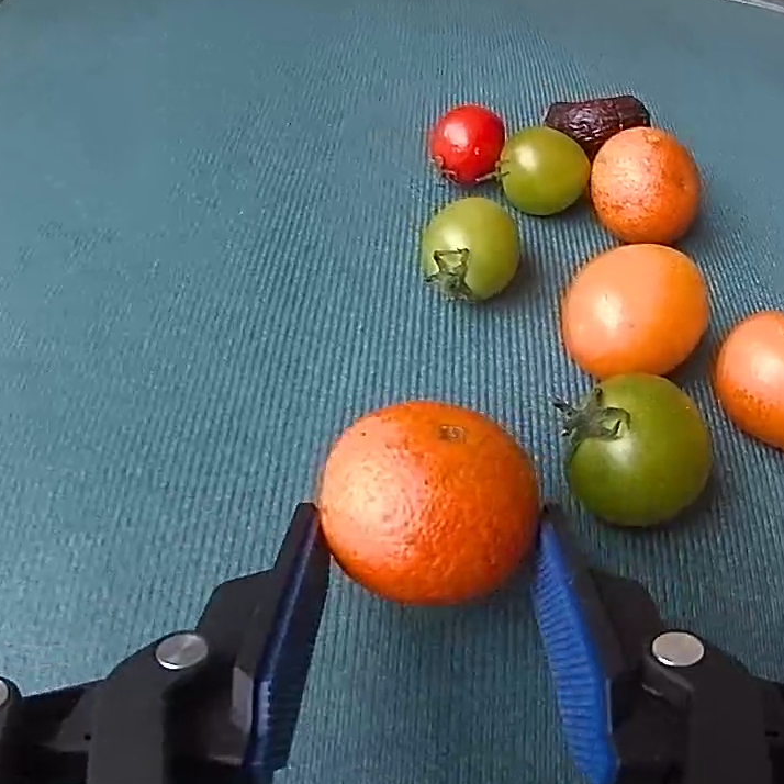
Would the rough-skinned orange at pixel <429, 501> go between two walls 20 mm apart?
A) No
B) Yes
A
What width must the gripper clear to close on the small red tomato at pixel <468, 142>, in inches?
1.0 in
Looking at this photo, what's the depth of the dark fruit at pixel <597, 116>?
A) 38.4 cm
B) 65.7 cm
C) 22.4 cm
C
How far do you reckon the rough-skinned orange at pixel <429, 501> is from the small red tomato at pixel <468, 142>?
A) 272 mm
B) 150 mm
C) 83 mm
B
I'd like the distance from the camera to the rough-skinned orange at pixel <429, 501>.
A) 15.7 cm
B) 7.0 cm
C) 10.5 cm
C
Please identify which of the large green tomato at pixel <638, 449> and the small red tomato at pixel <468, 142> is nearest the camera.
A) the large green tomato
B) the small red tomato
A
